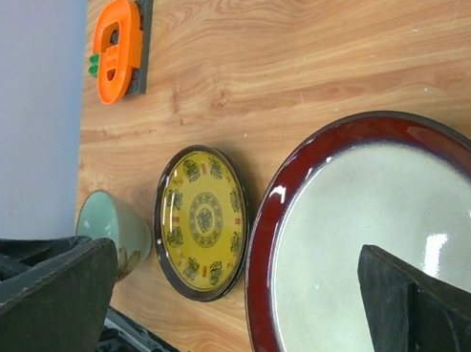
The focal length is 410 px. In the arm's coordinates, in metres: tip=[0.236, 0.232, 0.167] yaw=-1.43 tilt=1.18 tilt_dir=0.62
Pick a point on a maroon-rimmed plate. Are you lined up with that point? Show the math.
Maroon-rimmed plate: pixel (389, 183)
Going straight down, the gripper lands at: (430, 242)
Gap right in the image ≈ 0.001 m
Gap up in the image ≈ 0.033 m
Image right, in the arm's axes = (cos(yaw), sin(yaw)) = (cos(-1.43), sin(-1.43)) = (0.140, -0.990)
Image up, in the arm's axes = (-sin(yaw), cos(yaw)) = (0.990, 0.140)
Move = gap right · image right + gap up · image up = 0.001 · (0.140, -0.990) + 0.033 · (0.990, 0.140) = (0.033, 0.004) m
Goal = tip + move = (0.236, 0.232) + (0.033, 0.004) = (0.269, 0.236) m
Distance to move = √(0.033² + 0.004²) = 0.033 m
Lined up (within 0.02 m)? 0.033 ≥ 0.02, so no
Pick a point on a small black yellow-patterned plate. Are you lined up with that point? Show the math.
Small black yellow-patterned plate: pixel (201, 223)
Going straight down, the gripper lands at: (430, 242)
Gap right in the image ≈ -0.228 m
Gap up in the image ≈ 0.017 m
Image right, in the arm's axes = (cos(yaw), sin(yaw)) = (cos(-1.43), sin(-1.43)) = (0.140, -0.990)
Image up, in the arm's axes = (-sin(yaw), cos(yaw)) = (0.990, 0.140)
Move = gap right · image right + gap up · image up = -0.228 · (0.140, -0.990) + 0.017 · (0.990, 0.140) = (-0.015, 0.228) m
Goal = tip + move = (0.236, 0.232) + (-0.015, 0.228) = (0.221, 0.460) m
Distance to move = √((-0.015)² + 0.228²) = 0.228 m
Lined up (within 0.02 m)? 0.228 ≥ 0.02, so no
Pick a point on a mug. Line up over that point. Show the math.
Mug: pixel (108, 218)
Going straight down, the gripper lands at: (430, 242)
Gap right in the image ≈ -0.348 m
Gap up in the image ≈ 0.026 m
Image right, in the arm's axes = (cos(yaw), sin(yaw)) = (cos(-1.43), sin(-1.43)) = (0.140, -0.990)
Image up, in the arm's axes = (-sin(yaw), cos(yaw)) = (0.990, 0.140)
Move = gap right · image right + gap up · image up = -0.348 · (0.140, -0.990) + 0.026 · (0.990, 0.140) = (-0.023, 0.348) m
Goal = tip + move = (0.236, 0.232) + (-0.023, 0.348) = (0.213, 0.580) m
Distance to move = √((-0.023)² + 0.348²) = 0.349 m
Lined up to begin with (within 0.02 m)? 0.349 ≥ 0.02, so no
